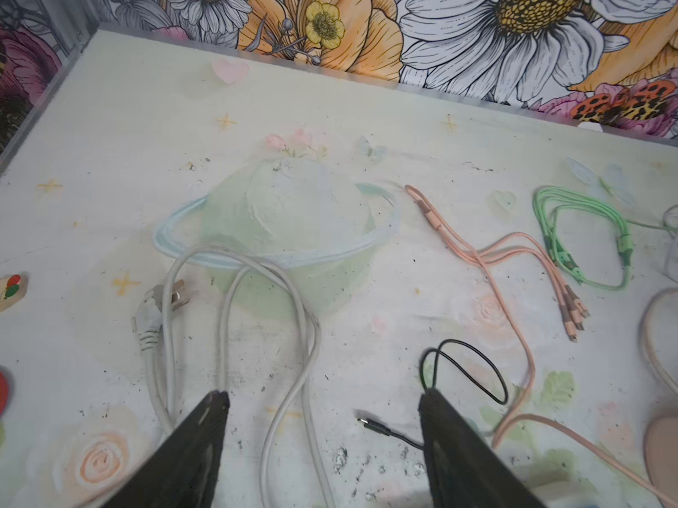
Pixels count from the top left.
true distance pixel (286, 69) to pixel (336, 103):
9 centimeters
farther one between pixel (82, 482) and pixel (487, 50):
pixel (487, 50)
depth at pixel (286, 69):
42 centimeters
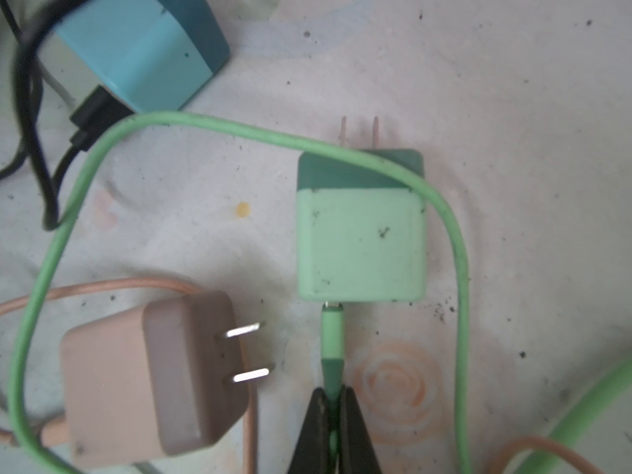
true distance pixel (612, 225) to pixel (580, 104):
5 centimeters
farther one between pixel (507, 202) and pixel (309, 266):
pixel (507, 202)
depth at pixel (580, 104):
11 centimeters
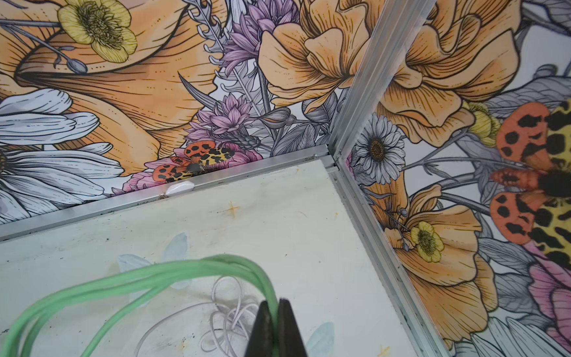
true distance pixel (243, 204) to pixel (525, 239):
37 centimeters
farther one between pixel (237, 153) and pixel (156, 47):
pixel (237, 153)
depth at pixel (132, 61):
24 centimeters
